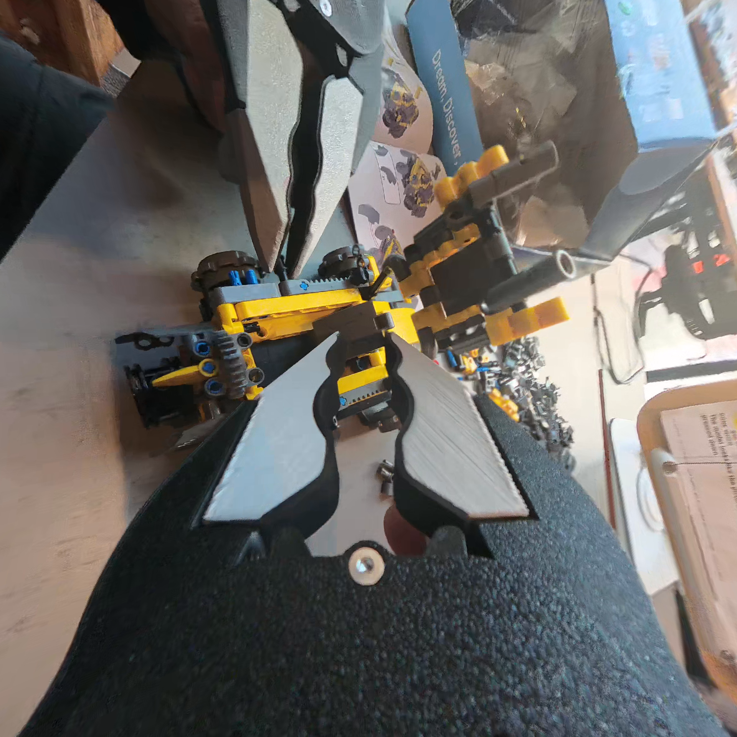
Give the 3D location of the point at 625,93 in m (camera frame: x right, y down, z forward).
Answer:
(0.168, -0.179, 0.202)

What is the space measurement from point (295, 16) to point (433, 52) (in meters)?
0.282

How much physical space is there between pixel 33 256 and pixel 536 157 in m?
0.219

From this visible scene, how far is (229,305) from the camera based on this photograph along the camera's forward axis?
14.1 cm

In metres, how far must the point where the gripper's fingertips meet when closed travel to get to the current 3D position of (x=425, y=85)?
0.361

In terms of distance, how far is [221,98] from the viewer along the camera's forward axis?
0.160 metres

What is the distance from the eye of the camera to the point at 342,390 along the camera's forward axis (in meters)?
0.161

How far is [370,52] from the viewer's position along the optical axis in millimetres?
156

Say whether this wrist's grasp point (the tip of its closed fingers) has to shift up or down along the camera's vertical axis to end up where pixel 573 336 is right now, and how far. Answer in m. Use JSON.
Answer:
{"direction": "up", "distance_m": 0.031}

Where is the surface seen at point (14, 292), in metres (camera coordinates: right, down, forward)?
(-0.164, -0.035, 0.144)

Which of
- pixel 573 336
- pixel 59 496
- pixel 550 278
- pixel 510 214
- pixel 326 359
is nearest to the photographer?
pixel 550 278

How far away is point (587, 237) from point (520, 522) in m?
0.365

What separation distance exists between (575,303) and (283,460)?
0.524 meters

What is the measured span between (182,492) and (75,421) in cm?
12.6

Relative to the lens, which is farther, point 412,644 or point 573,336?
point 573,336

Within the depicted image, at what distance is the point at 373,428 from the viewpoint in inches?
9.15

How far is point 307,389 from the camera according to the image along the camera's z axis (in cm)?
9.8

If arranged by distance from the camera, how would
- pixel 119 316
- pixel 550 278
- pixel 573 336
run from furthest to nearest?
pixel 573 336
pixel 119 316
pixel 550 278

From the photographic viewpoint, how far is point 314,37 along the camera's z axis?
5.72 inches

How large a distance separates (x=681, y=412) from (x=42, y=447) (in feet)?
1.698

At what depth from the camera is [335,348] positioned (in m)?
0.124

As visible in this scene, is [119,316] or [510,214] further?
[510,214]

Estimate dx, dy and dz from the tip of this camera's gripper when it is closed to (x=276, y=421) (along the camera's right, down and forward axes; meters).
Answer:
(-0.025, 0.029, -0.066)

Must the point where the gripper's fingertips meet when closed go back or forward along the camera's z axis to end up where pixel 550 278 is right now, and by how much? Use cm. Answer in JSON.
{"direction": "back", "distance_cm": 7.0}

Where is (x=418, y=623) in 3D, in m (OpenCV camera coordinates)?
(0.007, 0.037, 0.045)

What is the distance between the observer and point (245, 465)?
74mm

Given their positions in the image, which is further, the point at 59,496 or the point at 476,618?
the point at 59,496
